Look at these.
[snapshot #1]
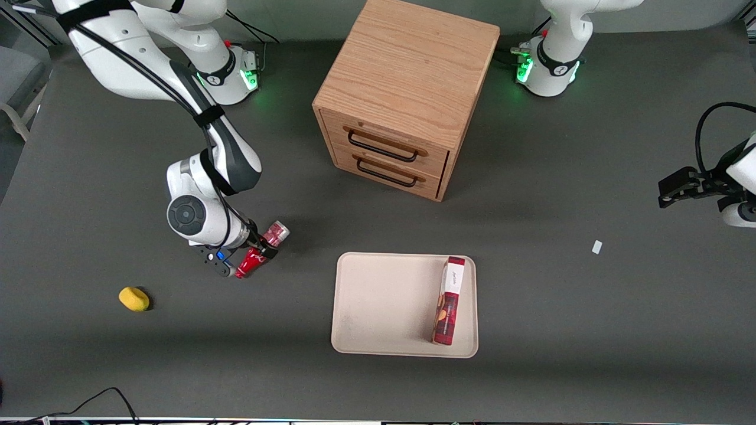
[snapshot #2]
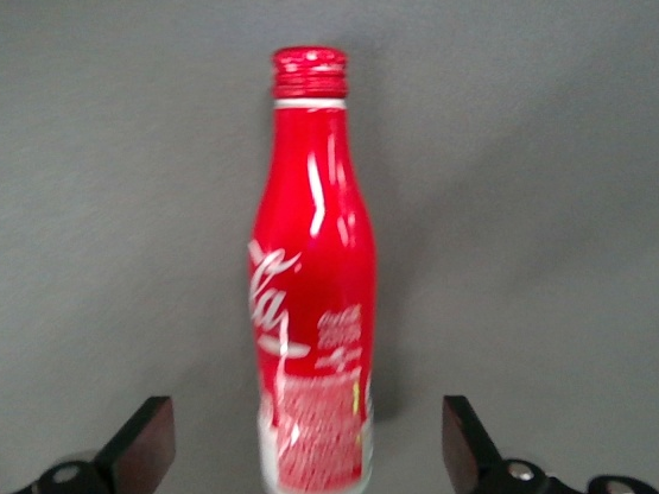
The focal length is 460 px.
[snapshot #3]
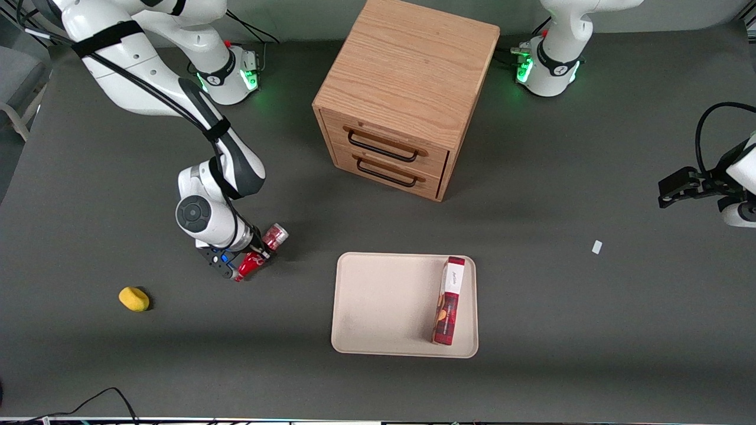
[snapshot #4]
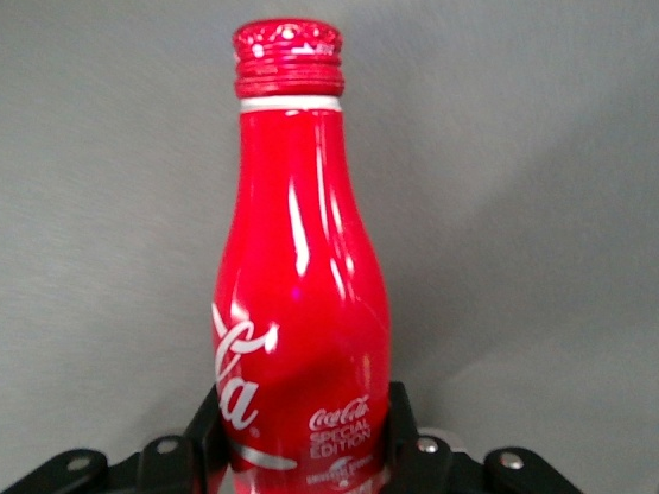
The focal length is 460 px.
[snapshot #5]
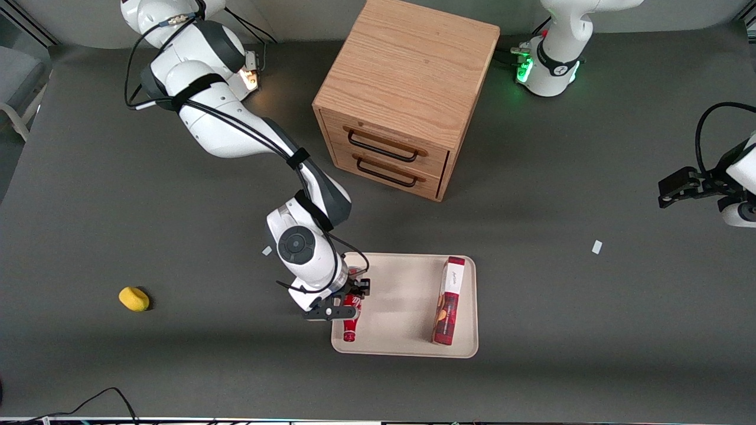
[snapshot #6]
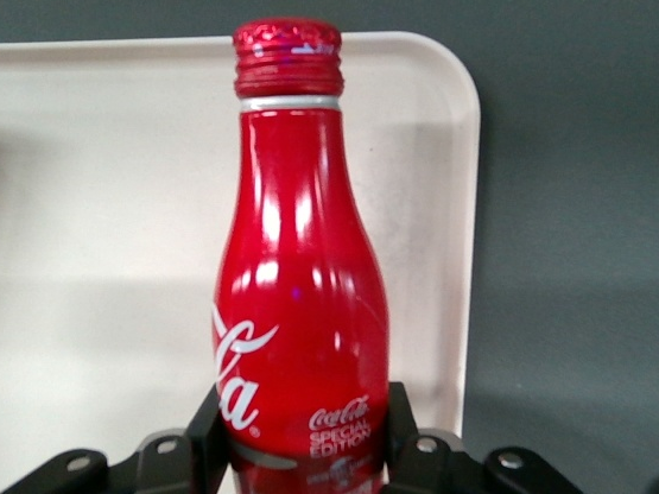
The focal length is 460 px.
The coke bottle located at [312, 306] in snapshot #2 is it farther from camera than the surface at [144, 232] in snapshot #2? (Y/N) N
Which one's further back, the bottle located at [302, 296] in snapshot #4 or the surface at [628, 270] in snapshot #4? the surface at [628, 270] in snapshot #4
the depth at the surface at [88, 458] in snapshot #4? 10.4 cm
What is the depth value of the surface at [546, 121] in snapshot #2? 19.8 cm
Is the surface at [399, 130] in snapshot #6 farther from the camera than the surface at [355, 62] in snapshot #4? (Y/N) Y
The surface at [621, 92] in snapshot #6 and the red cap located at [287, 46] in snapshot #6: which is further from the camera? the surface at [621, 92] in snapshot #6
